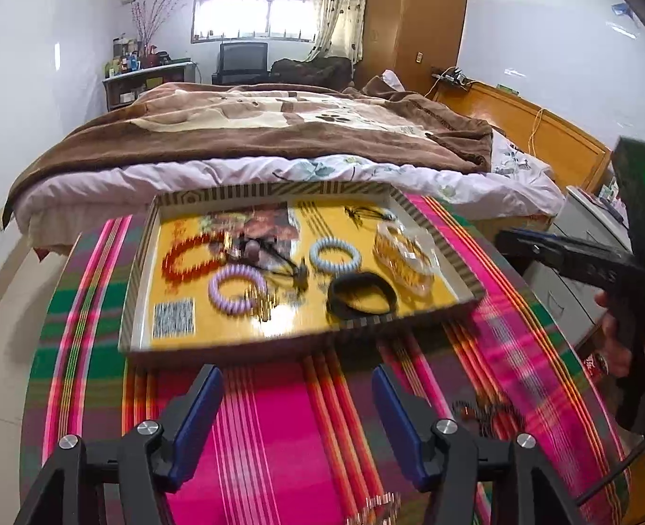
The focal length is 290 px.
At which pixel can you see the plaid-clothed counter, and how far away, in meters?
(255,434), 0.165 meters

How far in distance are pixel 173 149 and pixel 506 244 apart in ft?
2.308

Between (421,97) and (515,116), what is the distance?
0.600 m

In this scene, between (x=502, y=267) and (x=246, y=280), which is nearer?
(x=246, y=280)

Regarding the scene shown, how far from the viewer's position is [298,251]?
1.015 feet

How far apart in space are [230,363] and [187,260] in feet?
0.434

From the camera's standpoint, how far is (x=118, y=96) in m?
1.723

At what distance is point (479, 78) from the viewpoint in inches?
61.37

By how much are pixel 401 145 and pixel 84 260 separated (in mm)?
968

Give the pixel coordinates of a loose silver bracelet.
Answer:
(371, 520)

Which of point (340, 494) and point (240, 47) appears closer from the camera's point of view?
point (340, 494)

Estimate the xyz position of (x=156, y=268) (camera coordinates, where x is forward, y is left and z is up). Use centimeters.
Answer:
(26.6, 17.1, -0.3)

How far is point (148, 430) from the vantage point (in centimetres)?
6.4

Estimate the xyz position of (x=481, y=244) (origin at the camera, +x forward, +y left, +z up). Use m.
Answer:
(0.401, -0.246, 0.033)

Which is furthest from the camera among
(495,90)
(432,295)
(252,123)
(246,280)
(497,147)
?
(495,90)

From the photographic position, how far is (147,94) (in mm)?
1258

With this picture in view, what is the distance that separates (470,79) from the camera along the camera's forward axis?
157.0 cm

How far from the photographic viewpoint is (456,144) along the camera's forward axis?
42.78 inches

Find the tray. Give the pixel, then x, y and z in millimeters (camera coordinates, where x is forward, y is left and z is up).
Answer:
(137, 292), at (216, 161, -23)

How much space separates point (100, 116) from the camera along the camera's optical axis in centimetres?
67.5
